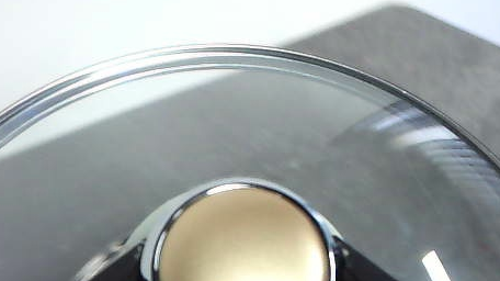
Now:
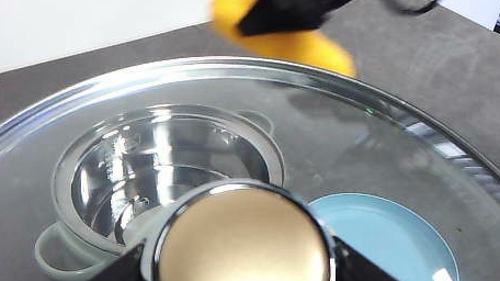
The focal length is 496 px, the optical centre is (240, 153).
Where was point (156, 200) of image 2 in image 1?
out of view
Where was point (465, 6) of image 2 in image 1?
[482, 24]
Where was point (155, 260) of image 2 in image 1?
moved
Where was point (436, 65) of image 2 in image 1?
[480, 111]
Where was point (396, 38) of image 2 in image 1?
[428, 81]
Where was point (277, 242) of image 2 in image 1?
moved
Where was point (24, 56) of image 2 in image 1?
hidden
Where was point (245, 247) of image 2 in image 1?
moved
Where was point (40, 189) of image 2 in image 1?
out of view
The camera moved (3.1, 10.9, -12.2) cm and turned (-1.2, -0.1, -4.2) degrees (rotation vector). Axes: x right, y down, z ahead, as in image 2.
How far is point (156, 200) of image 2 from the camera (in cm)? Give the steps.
In image 1: out of view, so can't triangulate
Estimated depth ≈ 18.9 cm
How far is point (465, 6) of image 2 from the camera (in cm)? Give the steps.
In image 1: (482, 24)
Lens distortion: small
Corrected for the turn = (482, 24) rotated by (1.2, 0.1, 4.2) degrees = (494, 31)
Disparity in x = 494 − 465 = 29 px
Pixels from centre = 494 − 240 = 254 px
Depth = (focal length × move right − pixels from centre × move ahead) ÷ disparity = (496 × 3.1 − 254 × (-12.2)) ÷ 29 = (1537.6 − (-3098.8)) ÷ 29 = 4636.4 ÷ 29 = 159.9 cm
